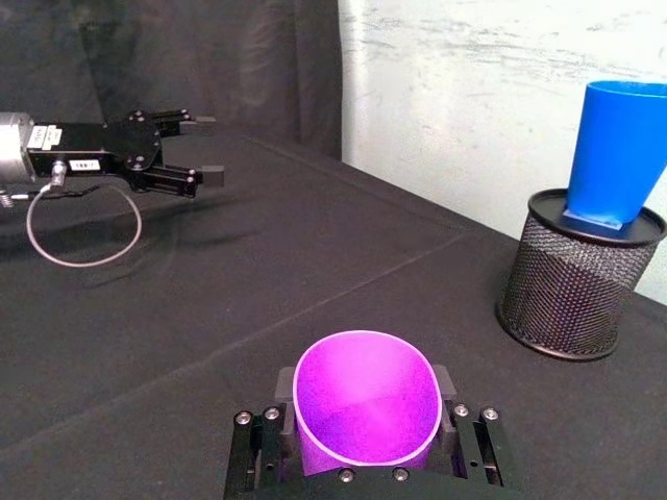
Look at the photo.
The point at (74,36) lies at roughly sixty-five centimetres from the camera.
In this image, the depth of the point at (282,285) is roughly thirty-seven centimetres.
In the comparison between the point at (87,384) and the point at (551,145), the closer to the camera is the point at (87,384).
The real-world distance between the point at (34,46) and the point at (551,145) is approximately eighty-two centimetres.
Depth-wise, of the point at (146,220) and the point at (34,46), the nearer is the point at (146,220).
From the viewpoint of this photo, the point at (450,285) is thirty-seven centimetres away.
